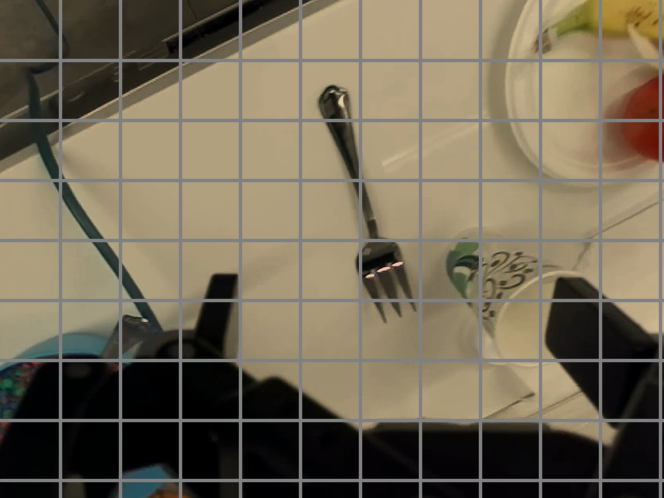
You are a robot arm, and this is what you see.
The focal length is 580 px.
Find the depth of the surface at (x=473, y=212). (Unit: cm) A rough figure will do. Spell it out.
fifty-six centimetres
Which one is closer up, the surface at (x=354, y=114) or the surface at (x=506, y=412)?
the surface at (x=354, y=114)
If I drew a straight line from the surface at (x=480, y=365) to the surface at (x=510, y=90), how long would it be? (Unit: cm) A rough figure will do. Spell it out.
thirty centimetres
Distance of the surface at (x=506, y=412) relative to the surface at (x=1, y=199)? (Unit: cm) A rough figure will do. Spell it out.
fifty-eight centimetres
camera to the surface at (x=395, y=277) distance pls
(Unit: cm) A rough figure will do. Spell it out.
fifty-six centimetres
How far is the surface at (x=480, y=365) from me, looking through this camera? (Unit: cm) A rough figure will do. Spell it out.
sixty-five centimetres
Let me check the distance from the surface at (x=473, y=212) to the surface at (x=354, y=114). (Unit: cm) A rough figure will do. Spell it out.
sixteen centimetres
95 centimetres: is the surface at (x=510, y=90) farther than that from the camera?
no
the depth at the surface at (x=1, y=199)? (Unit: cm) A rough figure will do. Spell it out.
forty-one centimetres
